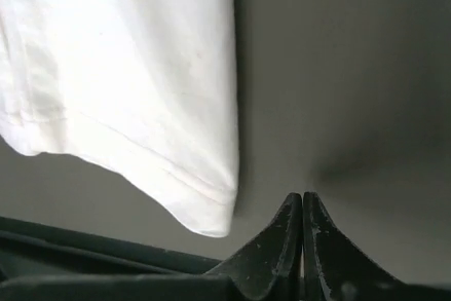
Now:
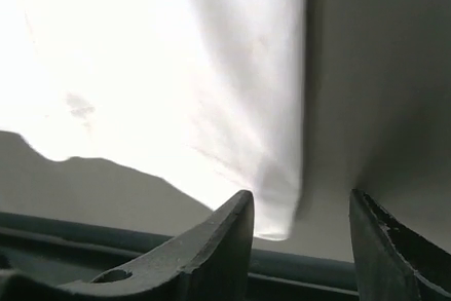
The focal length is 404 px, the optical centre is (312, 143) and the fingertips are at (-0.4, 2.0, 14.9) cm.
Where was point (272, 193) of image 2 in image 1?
[212, 192]
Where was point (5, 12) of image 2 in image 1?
out of view
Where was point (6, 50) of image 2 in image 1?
out of view
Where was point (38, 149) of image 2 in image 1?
[11, 144]
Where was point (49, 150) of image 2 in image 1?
[21, 146]
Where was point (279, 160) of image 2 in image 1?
[217, 163]
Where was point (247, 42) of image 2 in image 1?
[186, 55]
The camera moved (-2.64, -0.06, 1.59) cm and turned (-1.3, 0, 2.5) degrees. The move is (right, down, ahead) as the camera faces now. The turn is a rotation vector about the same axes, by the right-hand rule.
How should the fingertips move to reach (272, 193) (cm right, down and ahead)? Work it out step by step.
In image 1: (212, 192)
Lens distortion: small
Without the rotation = (212, 192) rotated by (1.3, 0, -2.5) degrees = (214, 187)
Parallax in x = 214 - 272 = -58 px
Pixels from centre = 214 - 312 = -98 px
Depth = (focal length * move right - pixels from centre * move ahead) / parallax = (404 * (-2.64) - (-98) * 1.59) / (-58) = (-1066.56 - (-155.82)) / (-58) = -910.74 / (-58) = 15.7 cm
Right of the camera = (x - centre x) * depth / focal length = (272 - 312) * 15.7 / 404 = -1.6 cm
Down from the camera = (y - centre y) * depth / focal length = (193 - 143) * 15.7 / 404 = 1.9 cm
From the fingertips = (right, down, depth) - fingertips = (-1.6, 1.9, 15.7) - (-0.4, 2.0, 14.9) = (-1.2, -0.1, 0.8) cm
Between the fingers? maybe
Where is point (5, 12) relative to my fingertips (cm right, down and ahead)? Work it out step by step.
In image 1: out of view, so can't triangulate
Estimated depth ~ 16.9 cm
Right of the camera ~ -13.0 cm
Down from the camera ~ -5.5 cm
From the fingertips = (right, down, depth) - fingertips = (-13.0, -5.5, 16.9) - (-0.4, 2.0, 14.9) = (-12.6, -7.5, 2.0) cm
Between the fingers? no
